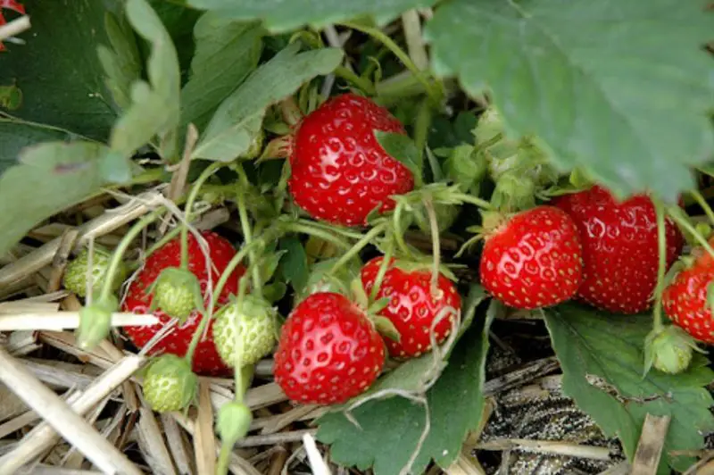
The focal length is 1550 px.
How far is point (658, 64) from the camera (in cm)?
34.4
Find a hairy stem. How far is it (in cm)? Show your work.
Pixel: (190, 207)
Edges: (181, 268), (211, 163)
Apparent size = √((211 − 181)² + (268 − 163)²) = 109 px
Physical size ≈ 2.8 cm
Distance from the camera = focal length × physical size / apparent size = 1550 × 2.8 / 109 = 39.8 cm
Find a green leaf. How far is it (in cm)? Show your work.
Pixel: (259, 98)
Edges: (195, 157), (336, 48)
Apparent size = √((336 − 195)² + (157 − 48)²) = 178 px
Physical size ≈ 4.5 cm
Distance from the camera = focal length × physical size / apparent size = 1550 × 4.5 / 178 = 39.2 cm
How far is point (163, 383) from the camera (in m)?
0.395
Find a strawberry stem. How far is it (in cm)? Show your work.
Pixel: (660, 266)
Edges: (658, 331), (660, 203)
Apparent size = √((660 − 658)² + (331 − 203)²) = 128 px
Physical size ≈ 3.3 cm
Distance from the camera = focal length × physical size / apparent size = 1550 × 3.3 / 128 = 40.0 cm
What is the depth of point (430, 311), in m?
0.402
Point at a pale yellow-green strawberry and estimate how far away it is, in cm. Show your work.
Pixel: (244, 330)
Edges: (226, 363), (263, 299)
Apparent size = √((263 − 226)² + (363 − 299)²) = 74 px
Physical size ≈ 1.9 cm
Distance from the camera = focal length × physical size / apparent size = 1550 × 1.9 / 74 = 39.8 cm
